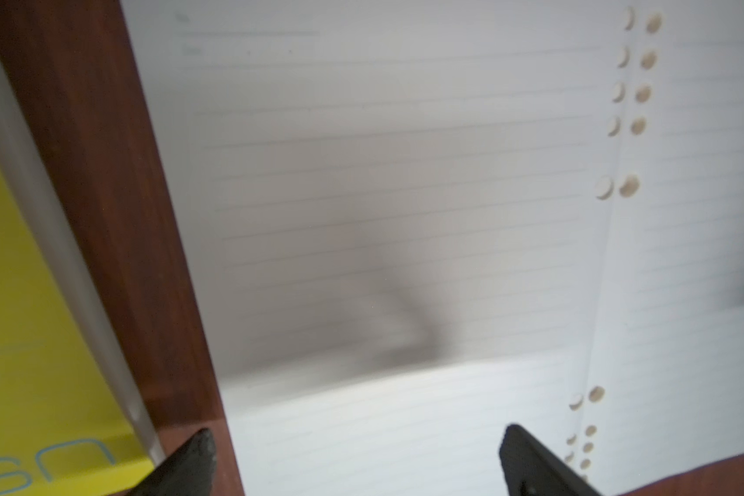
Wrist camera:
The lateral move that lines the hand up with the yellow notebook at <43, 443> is 3.9 in to the left.
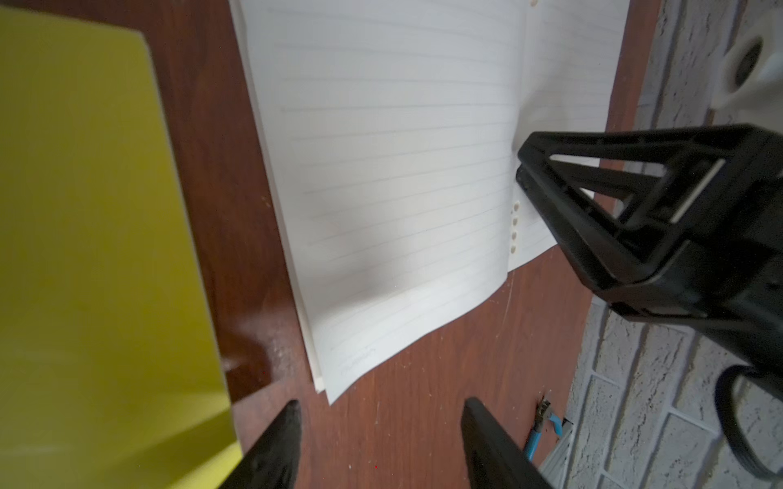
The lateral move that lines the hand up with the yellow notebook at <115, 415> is 2.9 in to the left.
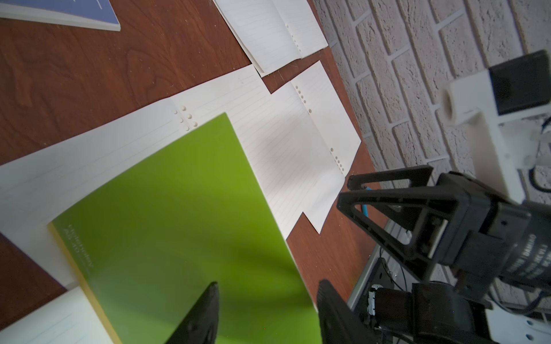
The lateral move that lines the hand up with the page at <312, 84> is 3.2 in to the right.
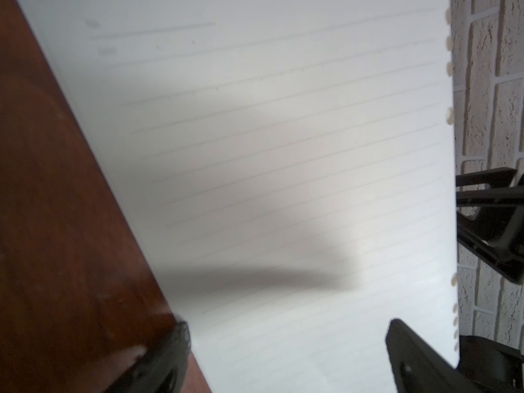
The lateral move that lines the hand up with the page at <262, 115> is 0.4 in to the left.
